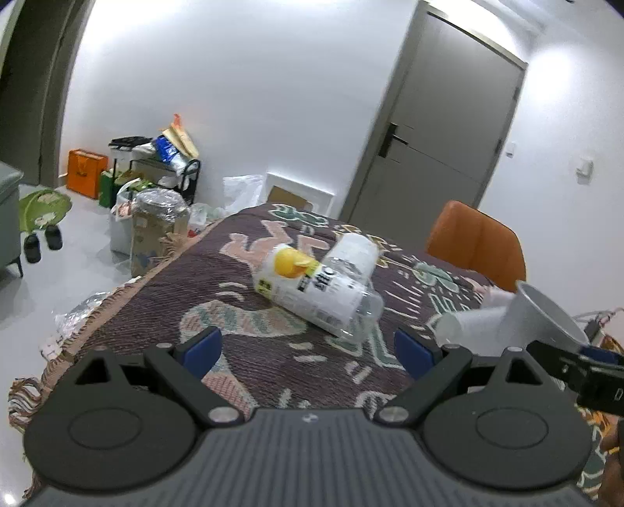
<question>Give the depth of point column 134, row 156 relative to the camera. Roughly is fine.</question>
<answer>About 5 feet.</answer>
<question>Estimate how far from the lens point column 61, row 214 is. Roughly is fine.</question>
<answer>5 feet or so.</answer>
<question>Tell me the distance from the viewpoint to point column 93, row 236. Roughly is fine.</question>
<answer>Looks like 5 feet.</answer>
<question>Camera-to-point column 240, row 188 range? Roughly is fine.</question>
<answer>That's 5 feet.</answer>
<question>Next, the distance between point column 93, row 346 and point column 134, row 156. Roughly is fine.</question>
<answer>approx 6 feet</answer>
